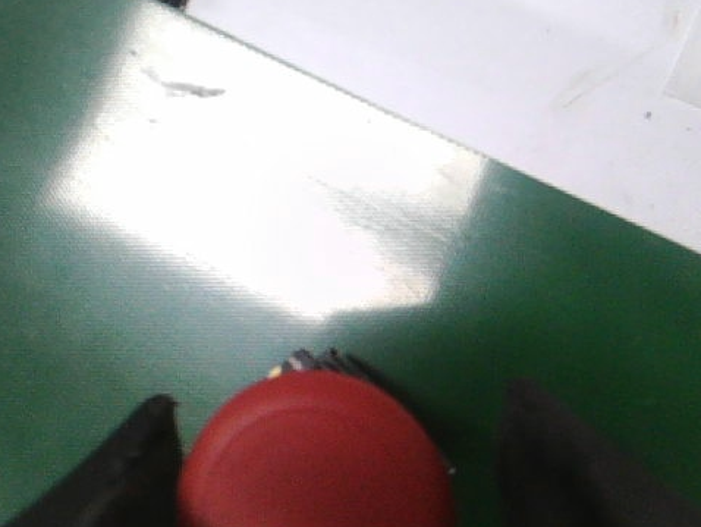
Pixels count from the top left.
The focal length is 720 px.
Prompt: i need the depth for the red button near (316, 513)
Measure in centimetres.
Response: approx. 9.6 cm

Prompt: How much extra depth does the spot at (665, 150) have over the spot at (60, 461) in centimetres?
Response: approx. 7.0 cm

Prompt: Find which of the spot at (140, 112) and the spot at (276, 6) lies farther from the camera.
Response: the spot at (276, 6)

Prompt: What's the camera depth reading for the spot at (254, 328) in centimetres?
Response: approx. 17.6 cm

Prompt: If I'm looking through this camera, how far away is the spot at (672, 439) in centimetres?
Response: approx. 16.6 cm

